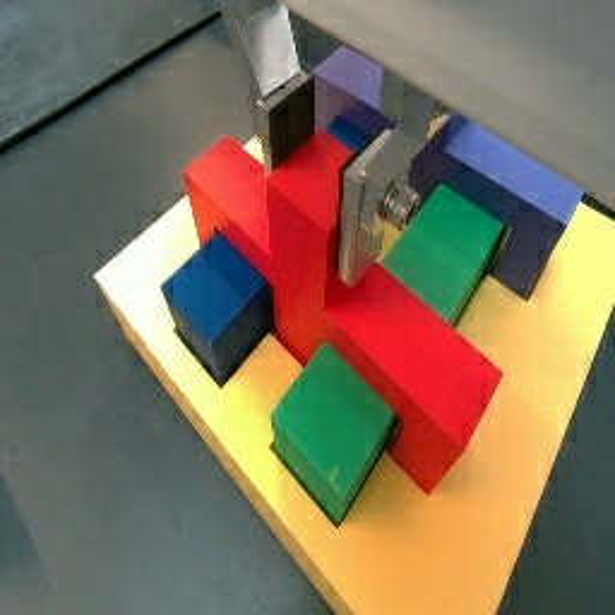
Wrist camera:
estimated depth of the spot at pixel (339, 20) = 3.1 inches
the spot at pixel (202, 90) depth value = 15.7 inches
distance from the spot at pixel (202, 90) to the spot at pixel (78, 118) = 5.1 inches
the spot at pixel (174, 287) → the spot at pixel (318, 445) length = 3.4 inches
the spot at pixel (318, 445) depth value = 5.5 inches
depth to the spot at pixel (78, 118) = 15.0 inches
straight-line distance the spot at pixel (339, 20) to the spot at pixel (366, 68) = 6.7 inches
